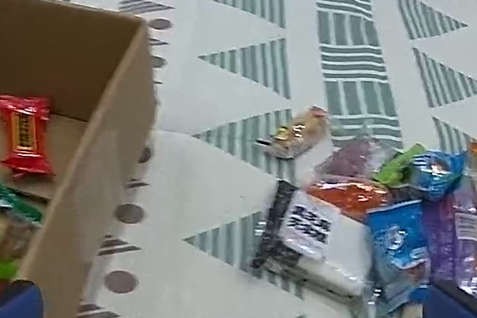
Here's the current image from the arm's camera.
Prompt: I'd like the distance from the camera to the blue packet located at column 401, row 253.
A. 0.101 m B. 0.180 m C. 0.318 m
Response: C

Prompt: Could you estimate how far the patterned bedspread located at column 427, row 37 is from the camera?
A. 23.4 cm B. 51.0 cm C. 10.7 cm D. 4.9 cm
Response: B

